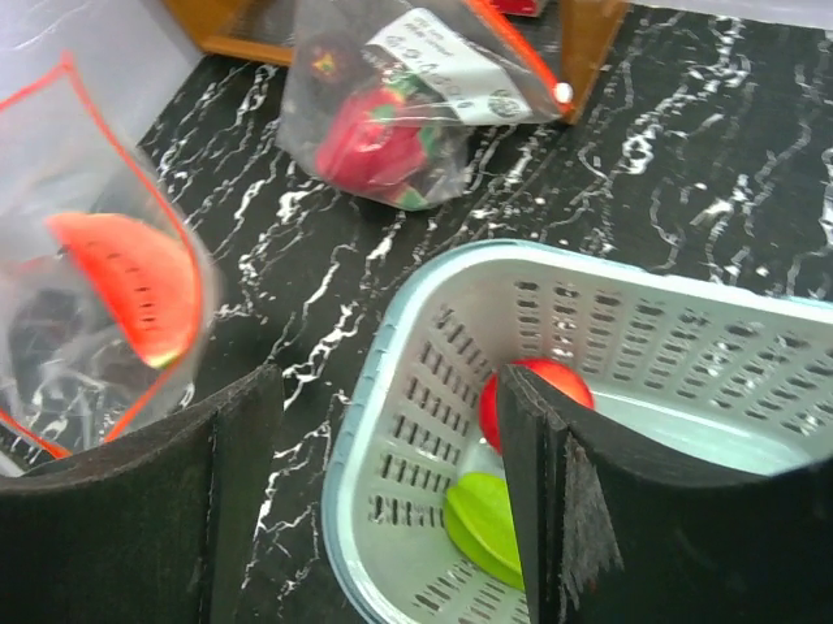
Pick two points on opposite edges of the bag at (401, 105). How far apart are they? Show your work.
Physical size: about 27.4 cm
Endpoints: (283, 105), (569, 105)
Apparent size = 569 - 283 = 286 px
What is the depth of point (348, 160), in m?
0.437
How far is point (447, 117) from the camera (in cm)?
42.7
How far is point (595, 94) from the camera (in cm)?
49.9
